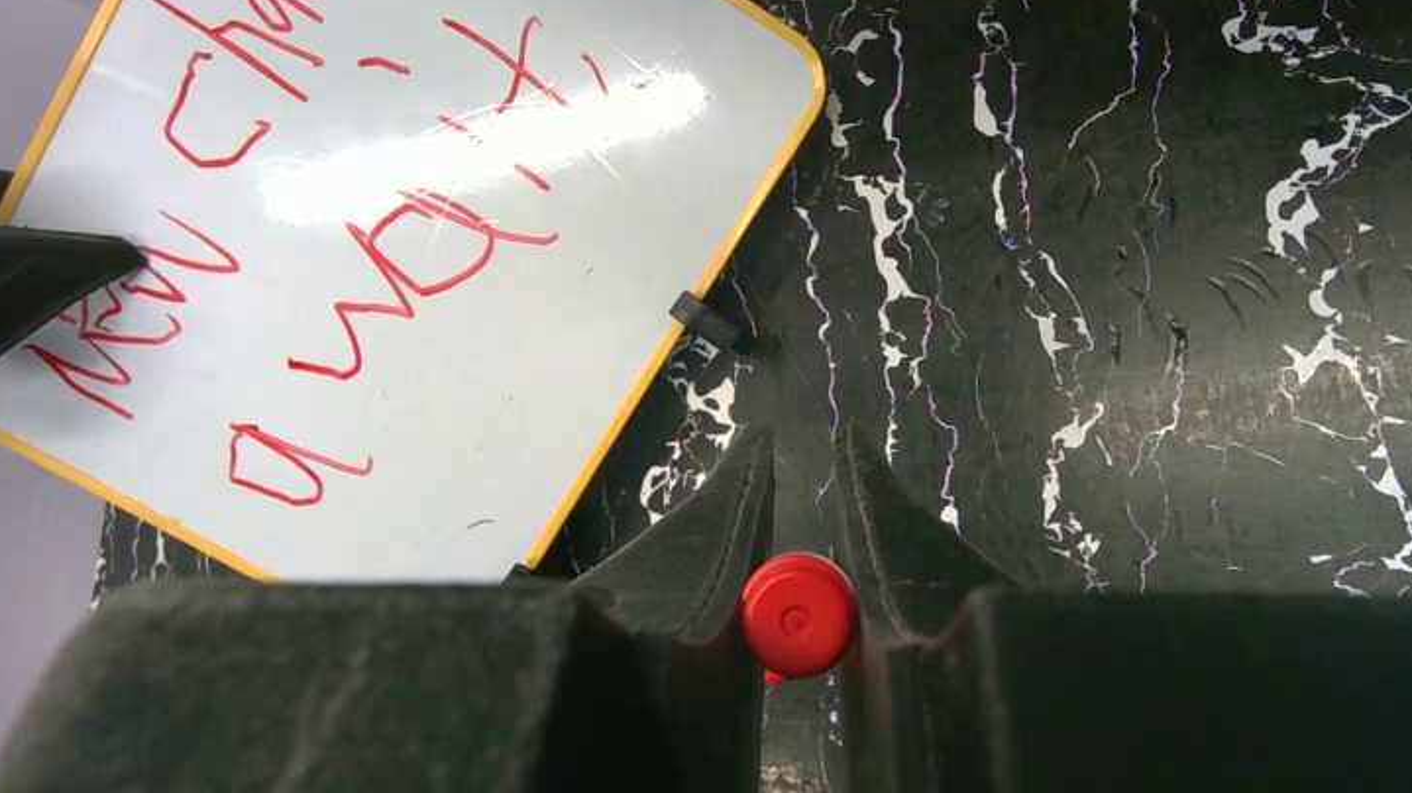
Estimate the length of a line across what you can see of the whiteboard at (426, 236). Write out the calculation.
Real size ≈ 29.6 cm
Edges: (81, 53), (660, 360)
Size in the image = √((660 - 81)² + (360 - 53)²) = 655 px
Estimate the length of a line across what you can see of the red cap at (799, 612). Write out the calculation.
Real size ≈ 1.3 cm
Edges: (799, 552), (799, 676)
Size in the image = 676 - 552 = 124 px
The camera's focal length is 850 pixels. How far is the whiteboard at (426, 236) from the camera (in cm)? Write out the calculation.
Distance from the camera = focal length · real size / size in the image = 850 · 29.6 / 655 = 38.4 cm
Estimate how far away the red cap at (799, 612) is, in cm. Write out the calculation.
Distance from the camera = focal length · real size / size in the image = 850 · 1.3 / 124 = 8.9 cm
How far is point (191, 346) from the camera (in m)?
0.398
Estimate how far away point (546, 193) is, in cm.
38.1
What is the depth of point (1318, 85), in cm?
29.5
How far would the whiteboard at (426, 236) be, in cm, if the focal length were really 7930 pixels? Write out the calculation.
Distance from the camera = focal length · real size / size in the image = 7930 · 29.6 / 655 = 358.4 cm
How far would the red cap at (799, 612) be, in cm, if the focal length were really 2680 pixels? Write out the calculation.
Distance from the camera = focal length · real size / size in the image = 2680 · 1.3 / 124 = 28.1 cm
